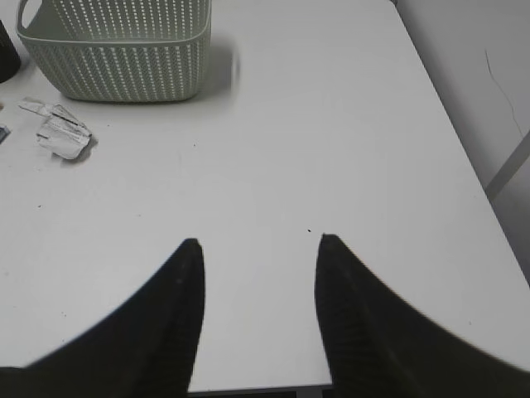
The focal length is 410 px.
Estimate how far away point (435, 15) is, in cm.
60.0
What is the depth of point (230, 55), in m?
0.565
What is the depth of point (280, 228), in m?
0.390
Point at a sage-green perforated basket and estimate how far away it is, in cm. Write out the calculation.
Pixel: (115, 50)
Endpoints: (28, 51), (207, 51)
Size in the image = 207 - 28 = 179 px
Actual size ≈ 18.7 cm
Distance = focal length · actual size / size in the image = 410 · 18.7 / 179 = 42.8 cm
